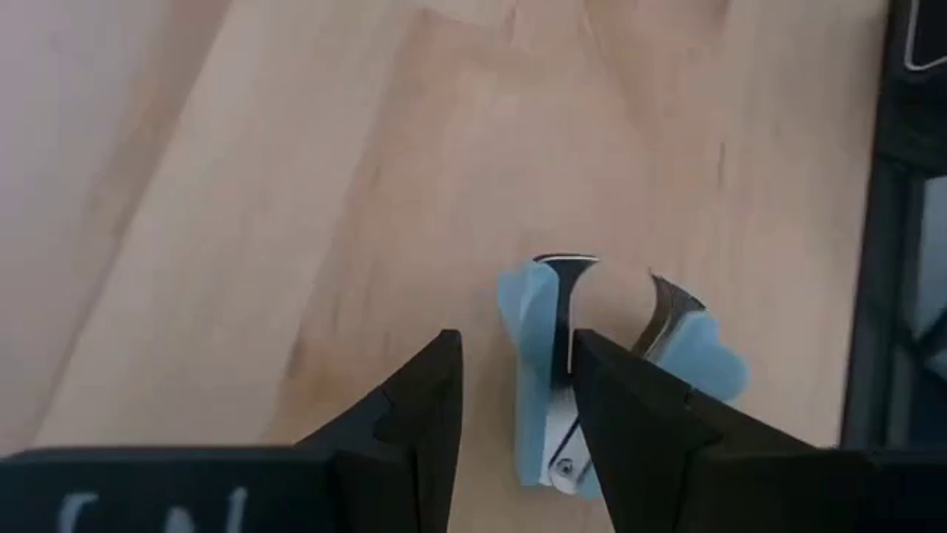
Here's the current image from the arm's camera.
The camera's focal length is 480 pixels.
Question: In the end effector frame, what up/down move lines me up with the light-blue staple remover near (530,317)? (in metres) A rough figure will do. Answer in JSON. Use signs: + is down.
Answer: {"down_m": -0.01}

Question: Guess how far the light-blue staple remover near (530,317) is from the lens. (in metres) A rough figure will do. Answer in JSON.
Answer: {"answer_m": 0.11}

